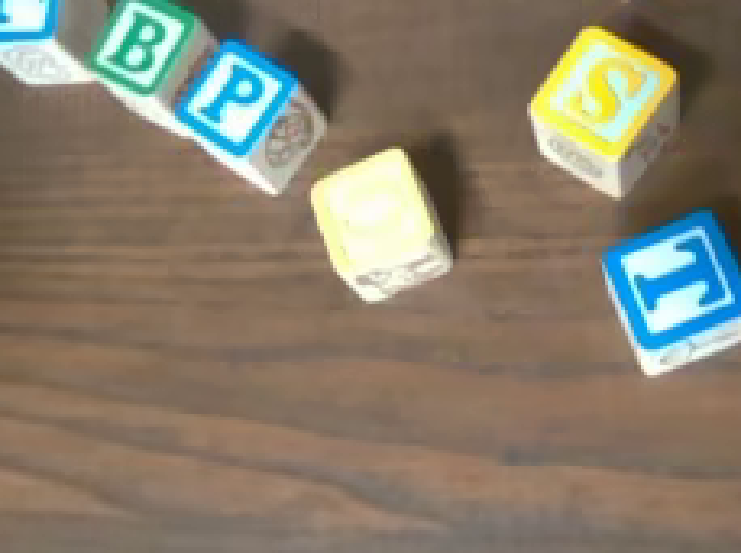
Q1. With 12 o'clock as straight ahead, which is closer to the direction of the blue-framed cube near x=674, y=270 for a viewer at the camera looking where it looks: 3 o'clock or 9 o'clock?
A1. 3 o'clock

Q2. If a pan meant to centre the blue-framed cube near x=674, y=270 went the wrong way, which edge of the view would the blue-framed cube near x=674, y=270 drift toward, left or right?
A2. right

